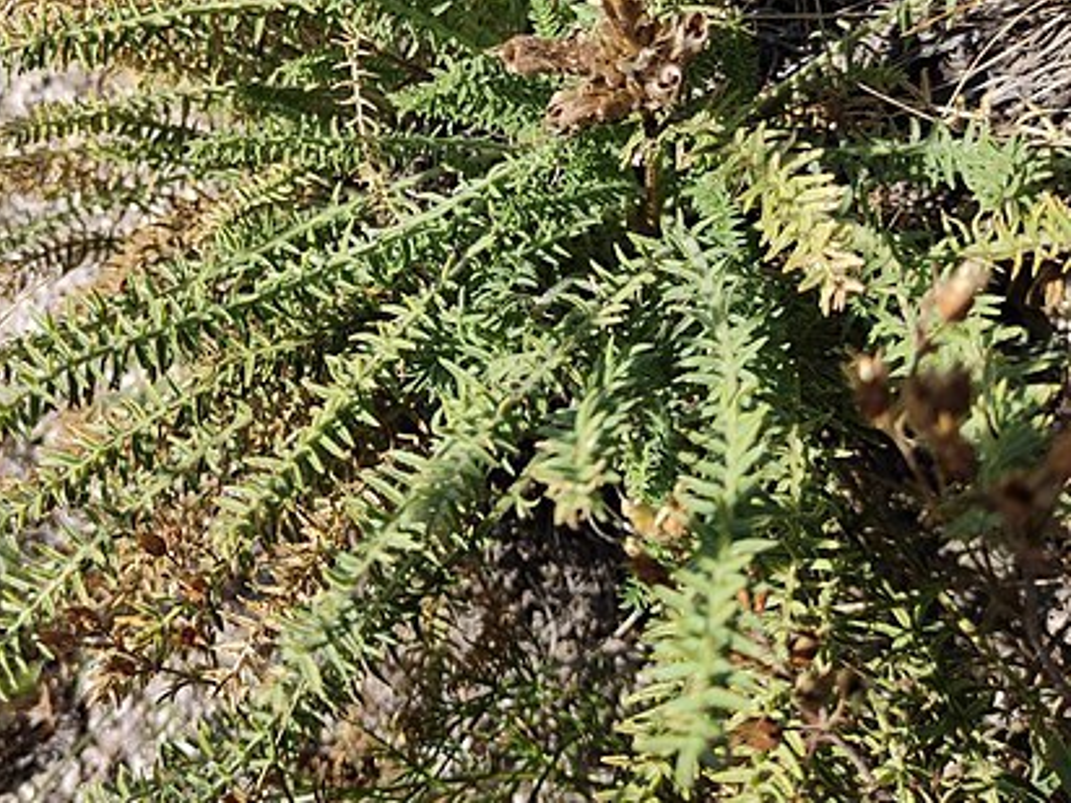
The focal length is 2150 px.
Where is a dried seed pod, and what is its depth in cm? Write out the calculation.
Location: (547, 55)
Opposite edges: (497, 55), (593, 55)
Apparent size = 593 - 497 = 96 px
Physical size ~ 1.6 cm
Distance = focal length * physical size / apparent size = 2150 * 1.6 / 96 = 35.8 cm
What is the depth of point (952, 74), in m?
0.43
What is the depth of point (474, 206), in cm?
38.3
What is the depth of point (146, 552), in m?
0.39
